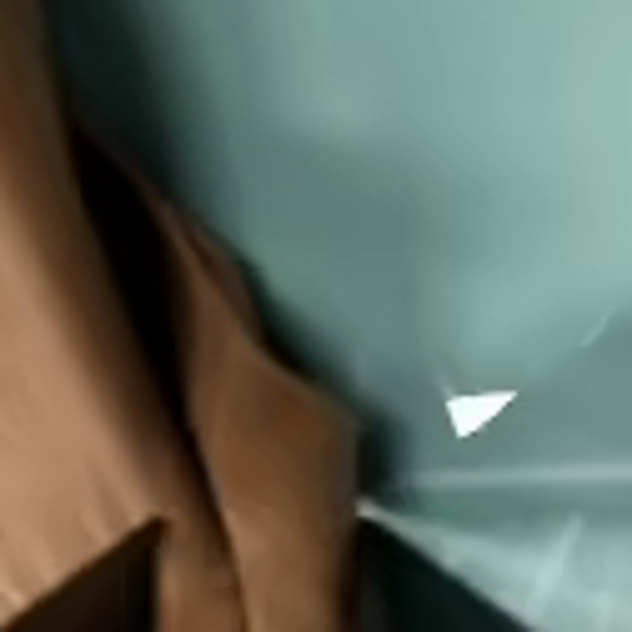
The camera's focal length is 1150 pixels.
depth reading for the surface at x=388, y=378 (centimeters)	16
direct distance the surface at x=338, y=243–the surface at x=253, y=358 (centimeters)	2
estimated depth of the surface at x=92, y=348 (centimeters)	16
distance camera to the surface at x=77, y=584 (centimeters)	16
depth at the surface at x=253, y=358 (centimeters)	15
